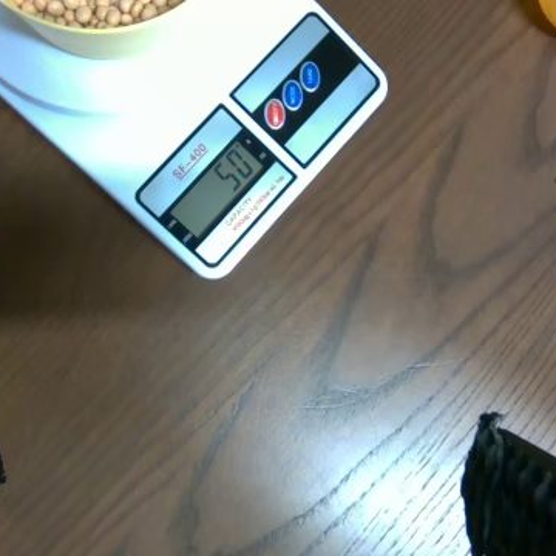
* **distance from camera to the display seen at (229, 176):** 10 in.
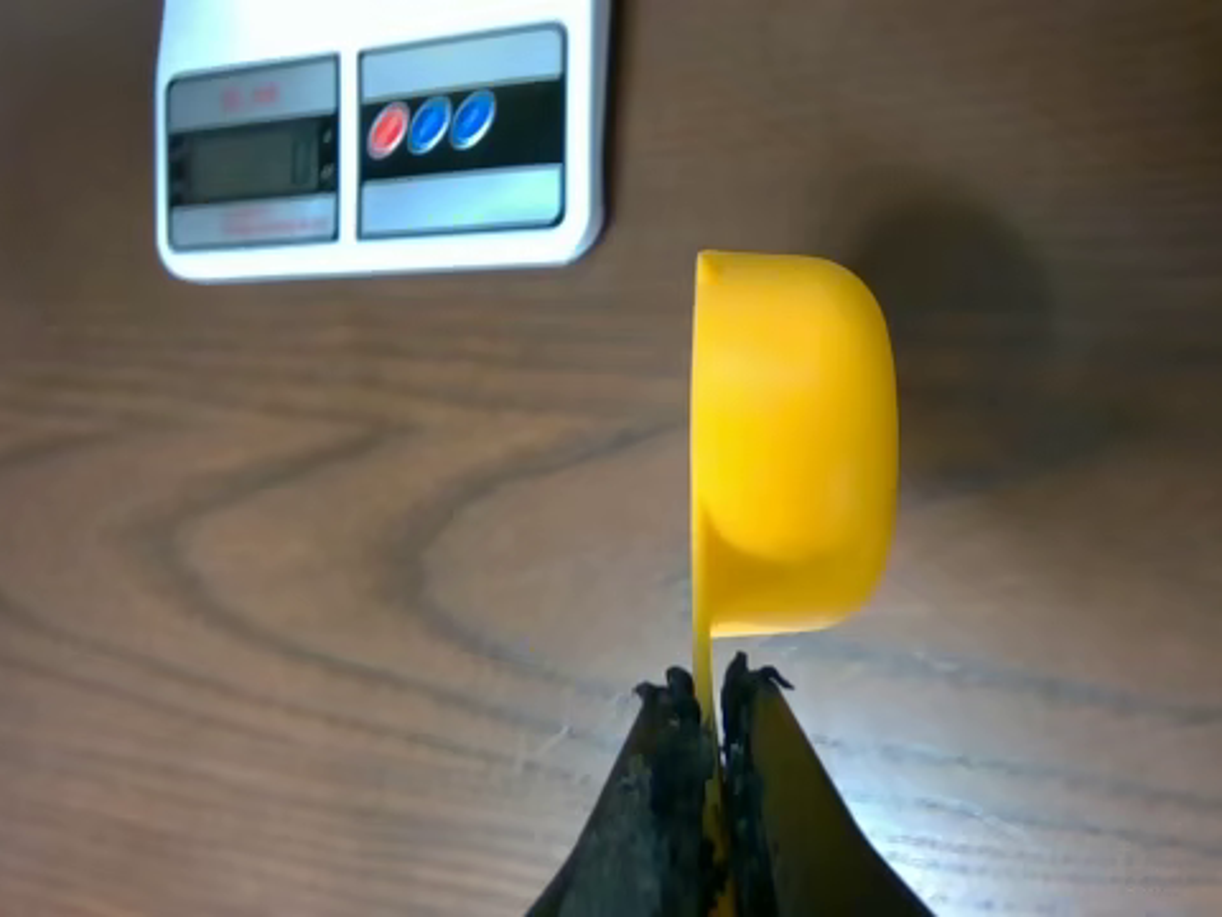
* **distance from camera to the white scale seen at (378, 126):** 9 in.
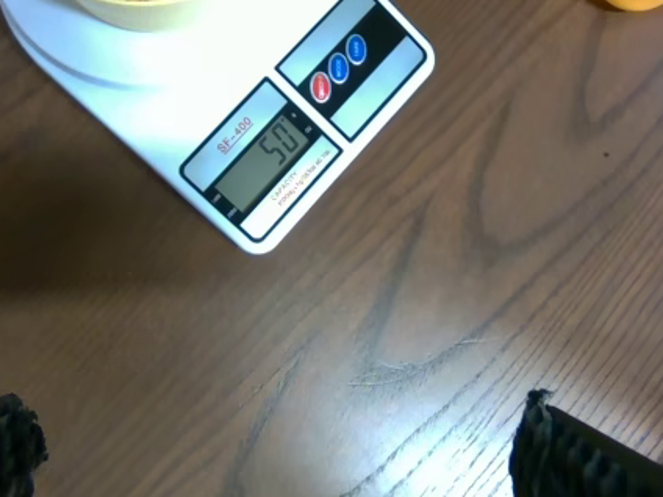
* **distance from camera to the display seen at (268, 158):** 10 in.
